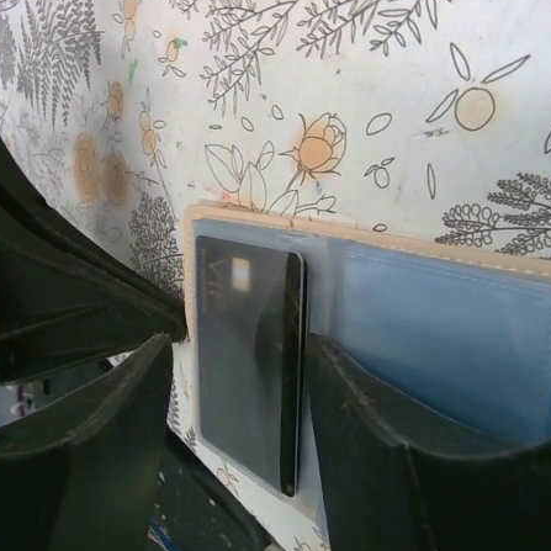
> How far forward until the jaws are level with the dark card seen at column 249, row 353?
1.1 centimeters.
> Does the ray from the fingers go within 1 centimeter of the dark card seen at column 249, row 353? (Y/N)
N.
